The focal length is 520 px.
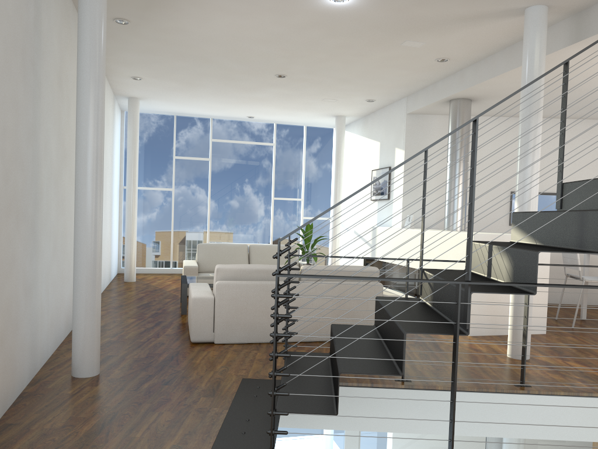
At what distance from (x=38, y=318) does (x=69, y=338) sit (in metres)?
0.88

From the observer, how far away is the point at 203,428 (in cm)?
224

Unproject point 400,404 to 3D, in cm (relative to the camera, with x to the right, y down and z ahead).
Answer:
(57, 94, 293)

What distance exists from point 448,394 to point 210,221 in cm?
574

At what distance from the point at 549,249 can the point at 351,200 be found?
5.83 meters

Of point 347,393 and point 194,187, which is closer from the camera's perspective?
point 347,393

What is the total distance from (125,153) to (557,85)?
19.0ft

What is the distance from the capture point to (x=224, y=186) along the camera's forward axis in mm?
8118

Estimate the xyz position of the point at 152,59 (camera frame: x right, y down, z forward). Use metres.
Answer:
(-1.42, -1.73, 5.01)

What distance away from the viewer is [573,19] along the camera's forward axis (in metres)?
3.62

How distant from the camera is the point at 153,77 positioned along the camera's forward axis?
5.69 meters

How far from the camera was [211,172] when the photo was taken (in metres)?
8.06

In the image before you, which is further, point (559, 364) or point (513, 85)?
point (513, 85)

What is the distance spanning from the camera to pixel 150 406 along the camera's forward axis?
2.48 meters

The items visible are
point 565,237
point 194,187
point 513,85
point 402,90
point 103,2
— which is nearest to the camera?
point 565,237

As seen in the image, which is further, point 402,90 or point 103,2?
point 402,90

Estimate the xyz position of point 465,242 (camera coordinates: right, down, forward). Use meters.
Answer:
(1.40, 0.04, 4.36)

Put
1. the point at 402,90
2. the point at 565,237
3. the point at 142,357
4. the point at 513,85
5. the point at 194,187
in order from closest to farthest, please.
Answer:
the point at 565,237 < the point at 142,357 < the point at 513,85 < the point at 402,90 < the point at 194,187

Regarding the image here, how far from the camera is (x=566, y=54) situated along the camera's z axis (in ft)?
12.6

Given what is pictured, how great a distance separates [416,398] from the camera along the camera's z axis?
9.60ft

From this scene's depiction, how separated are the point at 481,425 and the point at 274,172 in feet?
19.4

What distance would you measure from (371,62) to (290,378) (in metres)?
3.42

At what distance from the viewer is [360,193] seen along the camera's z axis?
7.55 m
